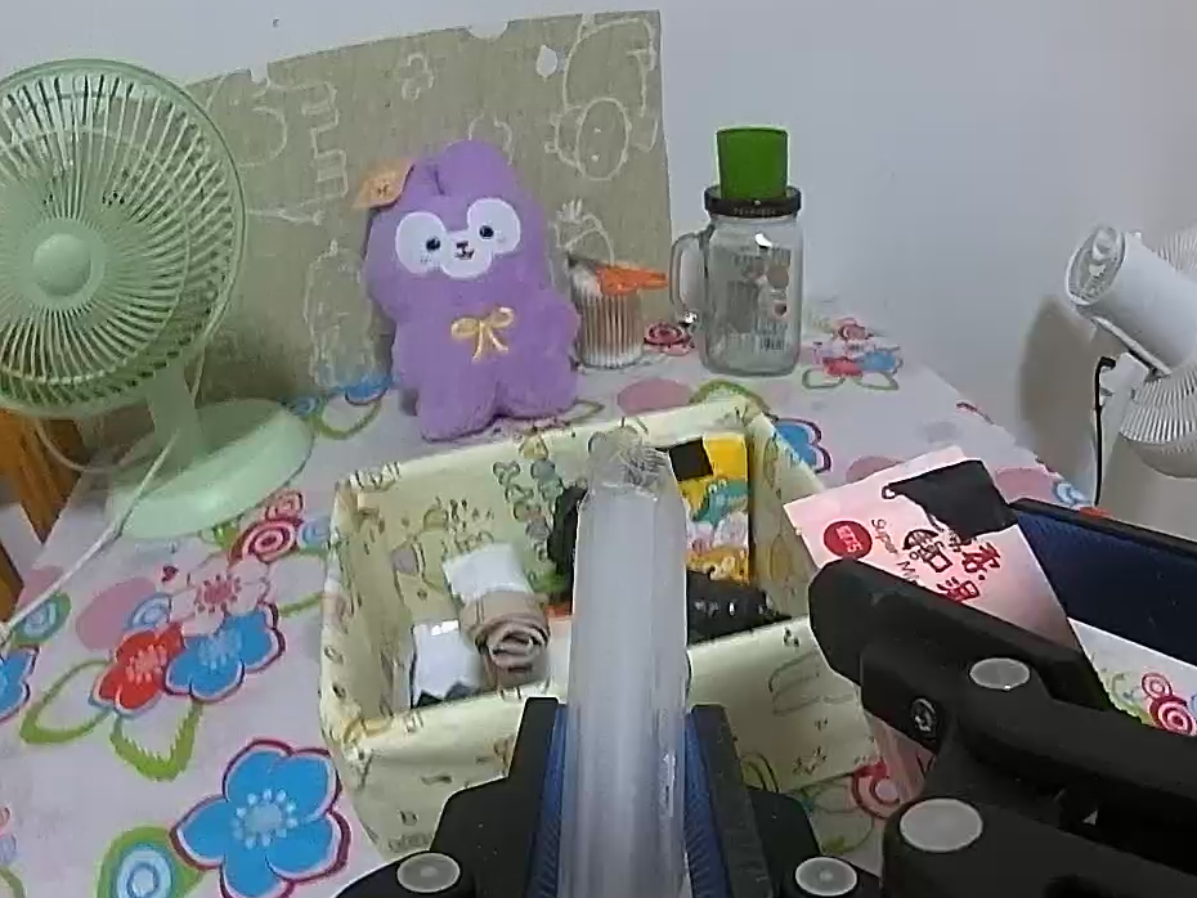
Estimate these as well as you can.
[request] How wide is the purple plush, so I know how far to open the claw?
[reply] around 121 mm
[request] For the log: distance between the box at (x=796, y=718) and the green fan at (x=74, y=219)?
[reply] around 420 mm
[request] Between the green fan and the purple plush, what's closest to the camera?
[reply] the green fan
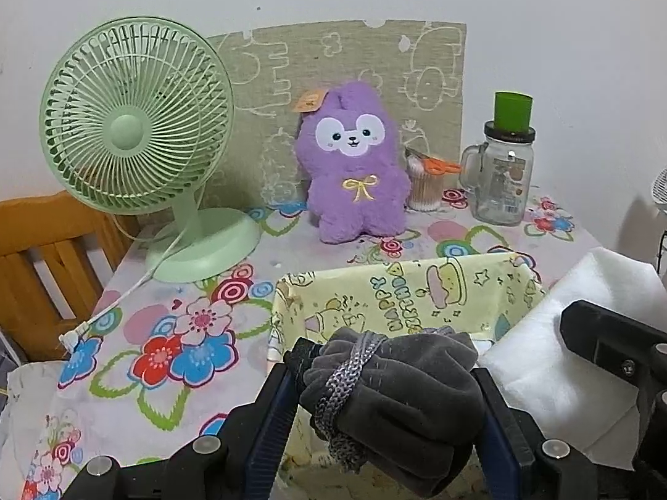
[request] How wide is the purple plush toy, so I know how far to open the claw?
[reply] around 123 mm
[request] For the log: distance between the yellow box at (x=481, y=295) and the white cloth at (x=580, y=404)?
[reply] around 192 mm
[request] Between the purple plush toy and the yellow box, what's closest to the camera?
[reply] the yellow box
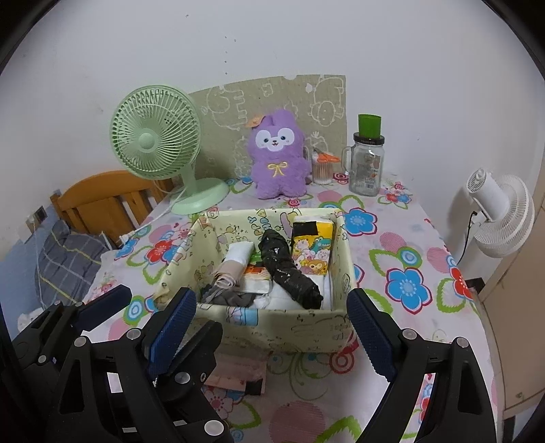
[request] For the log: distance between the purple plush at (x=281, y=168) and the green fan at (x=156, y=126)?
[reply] around 281 mm
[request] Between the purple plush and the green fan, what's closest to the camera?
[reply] the green fan
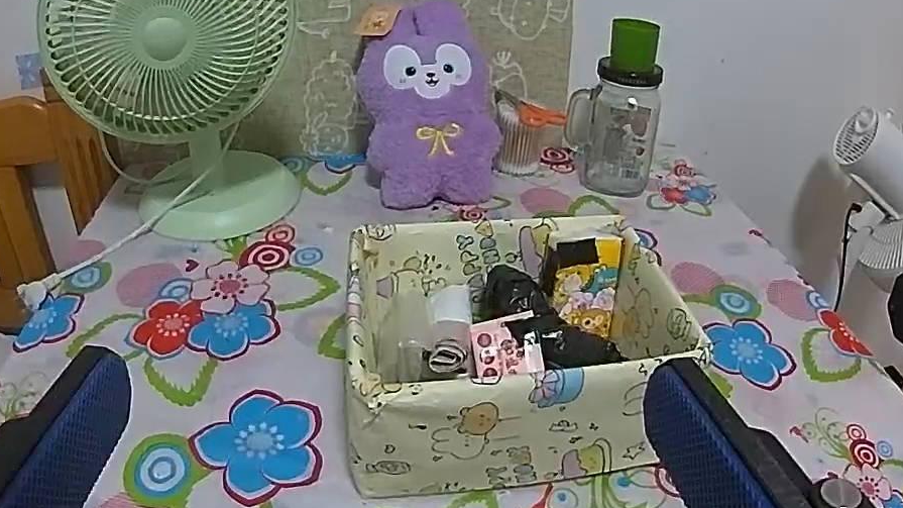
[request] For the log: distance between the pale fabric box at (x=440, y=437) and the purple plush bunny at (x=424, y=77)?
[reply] around 405 mm
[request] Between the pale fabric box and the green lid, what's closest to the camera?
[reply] the pale fabric box
